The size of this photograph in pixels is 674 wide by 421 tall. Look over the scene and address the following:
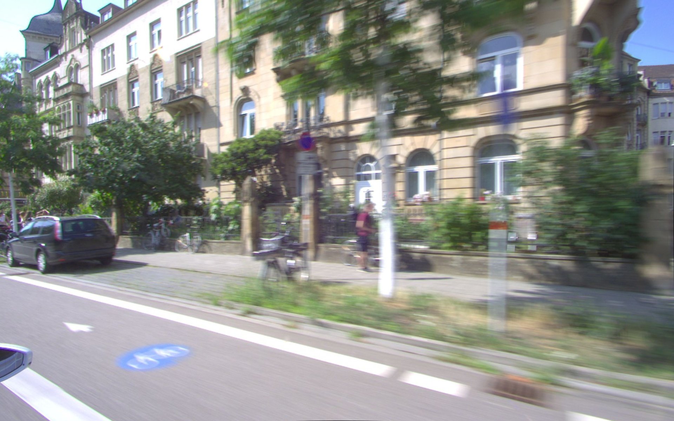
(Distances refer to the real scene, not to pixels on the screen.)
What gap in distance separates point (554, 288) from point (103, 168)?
1647cm

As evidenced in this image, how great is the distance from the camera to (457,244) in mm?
8071

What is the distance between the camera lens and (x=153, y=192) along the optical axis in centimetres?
1459

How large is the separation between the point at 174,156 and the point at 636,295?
16002mm

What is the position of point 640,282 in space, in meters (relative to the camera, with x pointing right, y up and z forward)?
(5.45, -1.12, 6.18)

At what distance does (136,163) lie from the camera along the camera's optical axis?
1392 centimetres

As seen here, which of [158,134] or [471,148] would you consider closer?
[471,148]

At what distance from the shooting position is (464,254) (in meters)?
7.85

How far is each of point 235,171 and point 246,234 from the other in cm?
551

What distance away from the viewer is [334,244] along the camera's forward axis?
10.5 metres

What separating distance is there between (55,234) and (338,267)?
7.87 meters

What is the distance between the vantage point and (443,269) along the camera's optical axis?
26.5ft

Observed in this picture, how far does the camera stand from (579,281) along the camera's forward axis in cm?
667

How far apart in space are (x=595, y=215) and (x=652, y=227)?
0.83 meters

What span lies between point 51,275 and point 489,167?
14.5 metres

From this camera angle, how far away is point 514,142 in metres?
12.5

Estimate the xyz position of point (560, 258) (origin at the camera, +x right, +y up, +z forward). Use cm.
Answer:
(445, -79, 687)

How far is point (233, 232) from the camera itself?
40.0 ft

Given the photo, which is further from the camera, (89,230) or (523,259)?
(89,230)

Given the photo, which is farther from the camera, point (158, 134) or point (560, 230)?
point (158, 134)

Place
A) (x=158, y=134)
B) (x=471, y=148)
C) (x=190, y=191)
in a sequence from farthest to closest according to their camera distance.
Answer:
1. (x=190, y=191)
2. (x=158, y=134)
3. (x=471, y=148)

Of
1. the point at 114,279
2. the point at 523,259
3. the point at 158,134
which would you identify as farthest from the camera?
the point at 158,134

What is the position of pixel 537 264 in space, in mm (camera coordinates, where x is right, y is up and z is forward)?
(4123, -940, 7115)
